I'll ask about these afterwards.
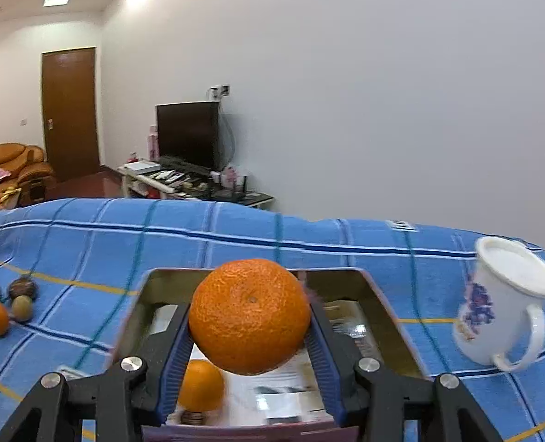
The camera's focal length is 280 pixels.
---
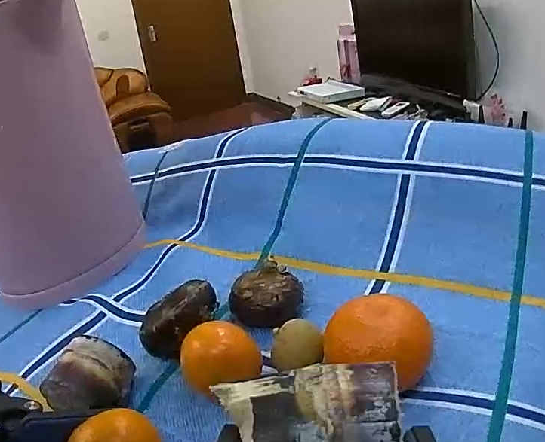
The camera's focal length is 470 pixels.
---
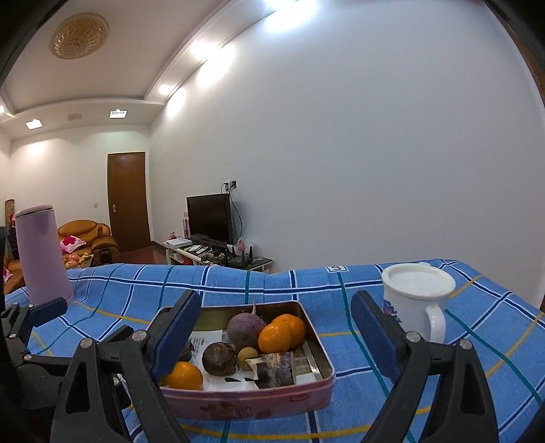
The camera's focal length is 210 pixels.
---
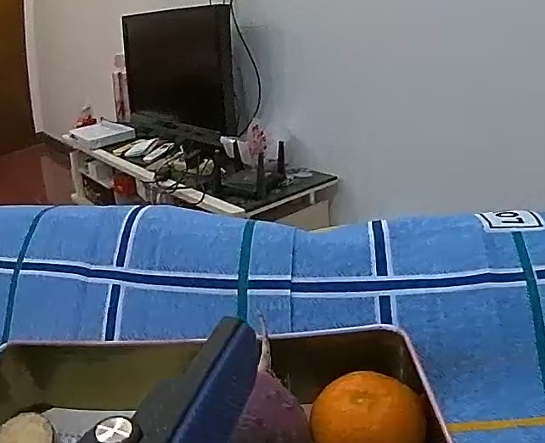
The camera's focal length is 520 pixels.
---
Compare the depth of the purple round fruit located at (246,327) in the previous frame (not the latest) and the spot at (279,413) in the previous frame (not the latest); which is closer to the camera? the spot at (279,413) in the previous frame (not the latest)
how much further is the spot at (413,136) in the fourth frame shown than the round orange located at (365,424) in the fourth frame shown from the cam ~1.16 m
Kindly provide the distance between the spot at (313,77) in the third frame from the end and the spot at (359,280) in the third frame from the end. ~2.39 m
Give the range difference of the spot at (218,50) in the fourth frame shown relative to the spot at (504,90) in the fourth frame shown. ~0.58 m
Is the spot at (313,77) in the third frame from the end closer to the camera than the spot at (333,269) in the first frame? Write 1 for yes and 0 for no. 0
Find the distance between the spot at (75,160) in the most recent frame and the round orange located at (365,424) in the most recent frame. ~2.62 m
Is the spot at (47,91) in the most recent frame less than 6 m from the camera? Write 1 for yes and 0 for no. 1
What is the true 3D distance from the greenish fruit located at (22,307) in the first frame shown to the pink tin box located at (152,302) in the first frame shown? ~0.15 m
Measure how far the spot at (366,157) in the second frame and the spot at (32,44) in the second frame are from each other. ~0.24 m
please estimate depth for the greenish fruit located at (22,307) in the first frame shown ~0.19 m
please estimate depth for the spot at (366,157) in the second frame ~0.31 m
